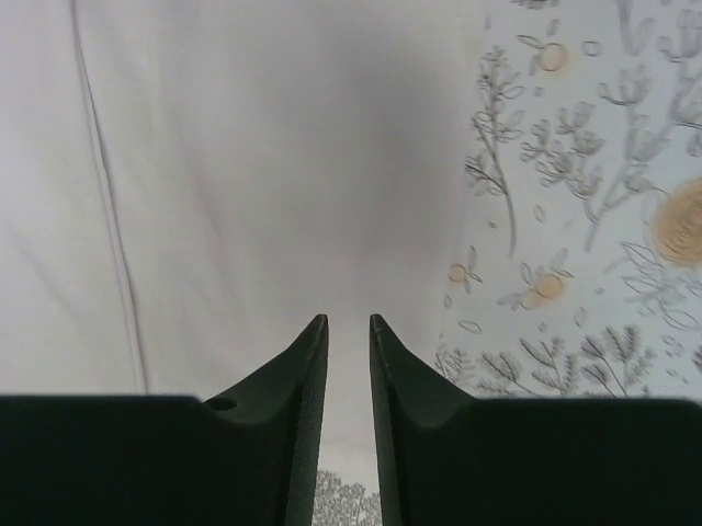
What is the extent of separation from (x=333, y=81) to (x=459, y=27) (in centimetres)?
4.7

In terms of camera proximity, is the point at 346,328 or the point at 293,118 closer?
the point at 293,118

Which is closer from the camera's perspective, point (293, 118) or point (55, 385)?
point (293, 118)

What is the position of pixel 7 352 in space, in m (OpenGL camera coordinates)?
(-0.170, -0.042, -0.210)

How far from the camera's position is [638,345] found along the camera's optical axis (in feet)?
0.677

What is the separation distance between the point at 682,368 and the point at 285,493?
228mm

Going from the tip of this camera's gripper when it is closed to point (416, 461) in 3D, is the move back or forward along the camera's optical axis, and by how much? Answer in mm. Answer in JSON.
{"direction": "back", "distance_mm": 98}

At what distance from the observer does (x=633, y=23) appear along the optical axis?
0.485ft

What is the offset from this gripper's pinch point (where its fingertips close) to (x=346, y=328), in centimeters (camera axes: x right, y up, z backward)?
(-0.1, -0.9, -5.3)

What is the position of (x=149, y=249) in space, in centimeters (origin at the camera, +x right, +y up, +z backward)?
(-8.7, 0.8, -18.6)

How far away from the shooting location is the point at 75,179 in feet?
0.566

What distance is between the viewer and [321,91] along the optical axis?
0.158 metres

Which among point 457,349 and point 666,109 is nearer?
point 666,109

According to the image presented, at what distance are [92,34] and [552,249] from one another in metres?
0.196

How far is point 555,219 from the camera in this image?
0.179 metres

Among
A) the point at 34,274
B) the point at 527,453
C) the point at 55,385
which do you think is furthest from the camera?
the point at 55,385

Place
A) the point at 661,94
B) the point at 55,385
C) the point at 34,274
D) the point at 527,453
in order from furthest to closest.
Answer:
the point at 55,385 → the point at 34,274 → the point at 661,94 → the point at 527,453

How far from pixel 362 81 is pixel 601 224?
0.115m

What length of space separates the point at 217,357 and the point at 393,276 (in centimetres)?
9.5

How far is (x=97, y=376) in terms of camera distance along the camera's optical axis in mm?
216

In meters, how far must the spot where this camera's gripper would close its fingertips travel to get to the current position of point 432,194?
0.065

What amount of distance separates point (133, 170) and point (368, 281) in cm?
10.7

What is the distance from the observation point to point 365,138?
165mm

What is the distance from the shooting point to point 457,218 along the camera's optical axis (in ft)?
0.587

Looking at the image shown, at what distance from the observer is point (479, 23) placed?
148 millimetres

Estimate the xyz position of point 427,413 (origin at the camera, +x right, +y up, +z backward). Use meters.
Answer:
(0.012, -0.023, -0.068)

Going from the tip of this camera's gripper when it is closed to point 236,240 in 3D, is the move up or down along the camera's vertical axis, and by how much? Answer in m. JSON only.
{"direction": "up", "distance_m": 0.031}
